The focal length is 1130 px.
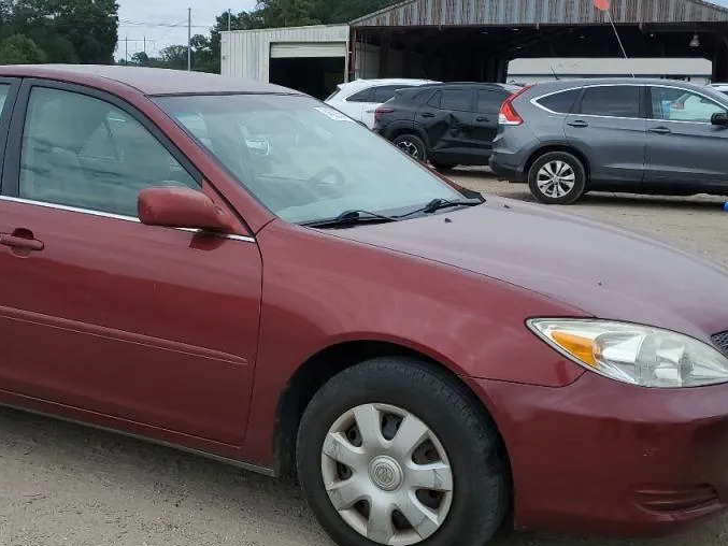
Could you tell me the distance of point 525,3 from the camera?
3619 cm

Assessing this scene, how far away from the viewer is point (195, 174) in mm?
3925

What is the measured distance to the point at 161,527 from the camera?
3.91 m

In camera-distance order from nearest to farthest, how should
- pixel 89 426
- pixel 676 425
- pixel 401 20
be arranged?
pixel 676 425
pixel 89 426
pixel 401 20

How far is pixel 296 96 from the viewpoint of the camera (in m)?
5.00

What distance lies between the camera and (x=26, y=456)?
453 centimetres

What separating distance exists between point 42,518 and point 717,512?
2243mm

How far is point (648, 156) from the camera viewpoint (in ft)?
47.7

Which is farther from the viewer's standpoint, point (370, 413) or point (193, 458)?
point (193, 458)

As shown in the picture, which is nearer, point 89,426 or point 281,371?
point 281,371

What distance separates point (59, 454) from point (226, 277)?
1376 mm

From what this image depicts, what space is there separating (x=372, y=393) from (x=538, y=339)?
529 millimetres

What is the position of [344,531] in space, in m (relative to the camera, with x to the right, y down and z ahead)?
(-0.06, 0.84, 3.65)

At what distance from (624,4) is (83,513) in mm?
33749

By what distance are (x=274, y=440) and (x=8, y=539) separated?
0.98 metres

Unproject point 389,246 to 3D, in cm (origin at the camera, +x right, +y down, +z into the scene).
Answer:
(8, -8, 369)

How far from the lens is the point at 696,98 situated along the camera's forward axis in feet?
47.8

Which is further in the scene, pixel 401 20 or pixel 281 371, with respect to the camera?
pixel 401 20

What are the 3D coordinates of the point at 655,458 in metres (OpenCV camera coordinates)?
(0.82, 0.53, 3.30)

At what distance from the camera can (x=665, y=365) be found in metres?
3.40

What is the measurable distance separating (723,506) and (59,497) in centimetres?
230

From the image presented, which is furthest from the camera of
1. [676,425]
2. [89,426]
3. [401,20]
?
[401,20]

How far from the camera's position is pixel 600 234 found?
14.4ft
